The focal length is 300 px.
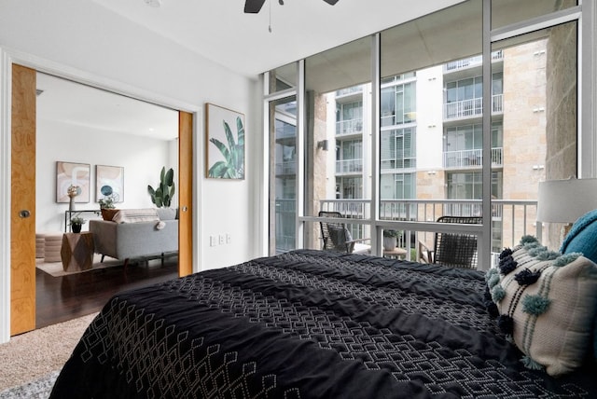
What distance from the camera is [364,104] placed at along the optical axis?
135 inches

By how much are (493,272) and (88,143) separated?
7.73 m

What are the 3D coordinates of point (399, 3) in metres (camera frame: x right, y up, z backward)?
(0.88, 1.70, -2.64)

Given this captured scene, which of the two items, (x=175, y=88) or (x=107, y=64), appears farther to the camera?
(x=175, y=88)

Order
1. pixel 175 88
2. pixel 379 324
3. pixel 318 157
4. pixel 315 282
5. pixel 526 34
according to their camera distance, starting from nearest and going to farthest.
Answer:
1. pixel 379 324
2. pixel 315 282
3. pixel 526 34
4. pixel 175 88
5. pixel 318 157

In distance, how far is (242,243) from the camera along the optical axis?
4.10 metres

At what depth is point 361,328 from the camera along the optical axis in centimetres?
96

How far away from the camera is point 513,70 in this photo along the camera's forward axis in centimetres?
265

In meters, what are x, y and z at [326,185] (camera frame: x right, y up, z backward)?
(0.34, 0.18, -3.82)

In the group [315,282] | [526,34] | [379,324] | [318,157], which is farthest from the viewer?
[318,157]

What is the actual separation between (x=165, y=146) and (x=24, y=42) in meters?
5.97

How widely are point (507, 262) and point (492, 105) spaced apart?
2171 mm

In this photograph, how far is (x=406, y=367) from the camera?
74 cm

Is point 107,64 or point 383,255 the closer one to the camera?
point 107,64

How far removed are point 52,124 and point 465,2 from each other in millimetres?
7211

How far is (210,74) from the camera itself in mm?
3648

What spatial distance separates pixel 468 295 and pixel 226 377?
100 centimetres

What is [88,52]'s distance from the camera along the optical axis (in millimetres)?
2598

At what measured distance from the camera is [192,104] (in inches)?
135

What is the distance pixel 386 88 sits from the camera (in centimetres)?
327

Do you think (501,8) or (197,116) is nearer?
(501,8)

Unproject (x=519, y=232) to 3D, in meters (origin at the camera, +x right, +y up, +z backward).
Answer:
(2.27, -0.34, -3.13)

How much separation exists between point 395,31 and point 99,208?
6.67 meters
